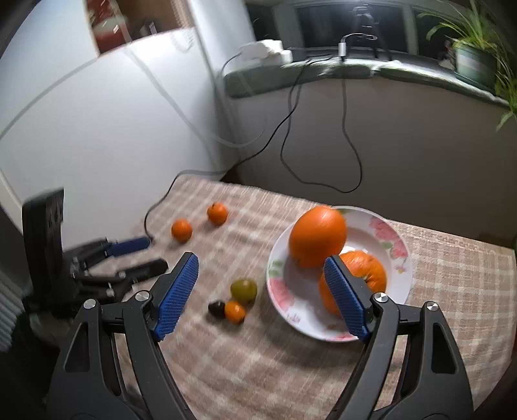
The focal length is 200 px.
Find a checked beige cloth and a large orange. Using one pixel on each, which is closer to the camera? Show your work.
Checked beige cloth: pixel (257, 369), depth ≈ 16.7 cm
Large orange: pixel (318, 235), depth ≈ 20.2 cm
Comparison: 16.7 < 20.2
Closer: checked beige cloth
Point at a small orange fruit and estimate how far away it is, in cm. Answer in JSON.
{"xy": [180, 229], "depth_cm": 32.4}
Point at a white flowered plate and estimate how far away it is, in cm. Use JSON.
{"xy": [291, 285], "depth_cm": 22.5}
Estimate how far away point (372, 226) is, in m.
0.24
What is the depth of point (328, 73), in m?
0.36
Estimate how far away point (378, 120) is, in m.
0.39
